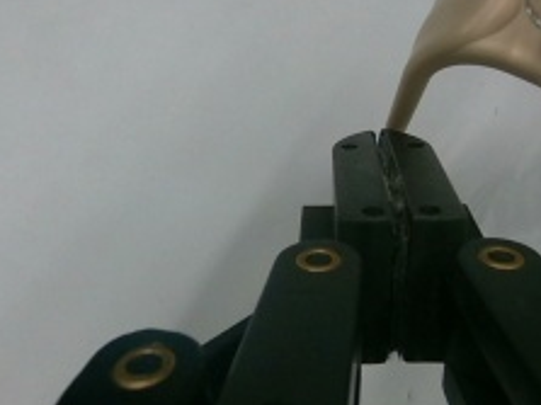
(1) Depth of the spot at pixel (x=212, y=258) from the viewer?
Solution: The spot at pixel (x=212, y=258) sits about 15.3 cm away.
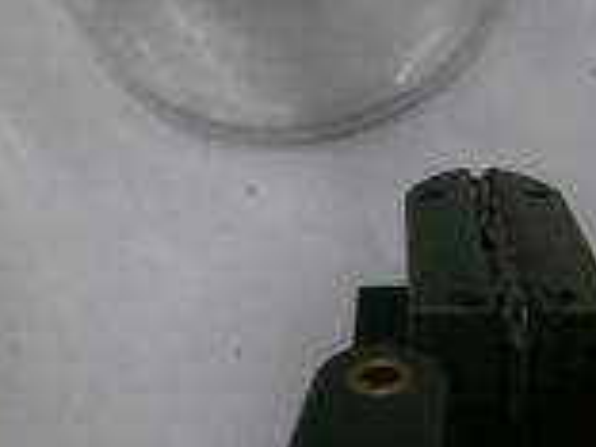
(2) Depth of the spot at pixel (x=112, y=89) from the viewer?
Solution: The spot at pixel (x=112, y=89) sits about 14.6 cm away.
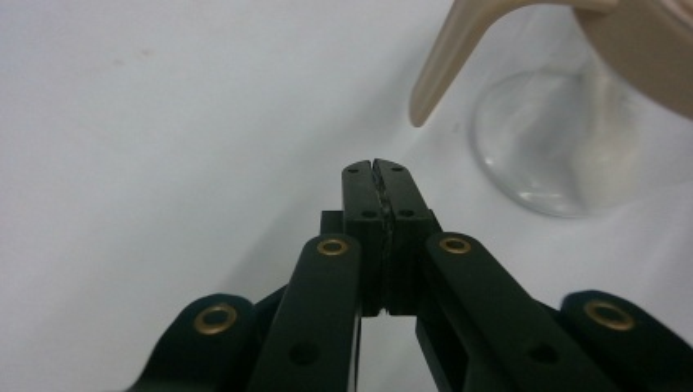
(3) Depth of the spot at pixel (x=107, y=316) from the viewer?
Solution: The spot at pixel (x=107, y=316) sits about 13.6 cm away.
